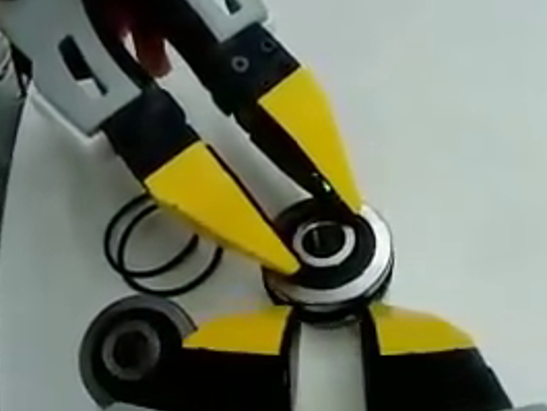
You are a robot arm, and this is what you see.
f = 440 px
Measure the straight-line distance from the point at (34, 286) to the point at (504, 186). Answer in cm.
The point at (34, 286) and the point at (504, 186) are 19.6 centimetres apart.
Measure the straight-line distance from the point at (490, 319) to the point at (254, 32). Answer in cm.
The point at (490, 319) and the point at (254, 32) are 11.9 centimetres apart.
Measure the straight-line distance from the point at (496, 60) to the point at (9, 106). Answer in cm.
The point at (496, 60) and the point at (9, 106) are 32.5 centimetres apart.
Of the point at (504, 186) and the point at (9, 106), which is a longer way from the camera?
Comparing the point at (504, 186) with the point at (9, 106), the object at greater depth is the point at (9, 106).
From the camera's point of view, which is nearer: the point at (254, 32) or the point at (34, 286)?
Comparing the point at (254, 32) with the point at (34, 286), the nearer to the camera is the point at (254, 32).
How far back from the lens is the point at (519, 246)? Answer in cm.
In this image, the depth of the point at (519, 246) is roughly 13.6 centimetres.
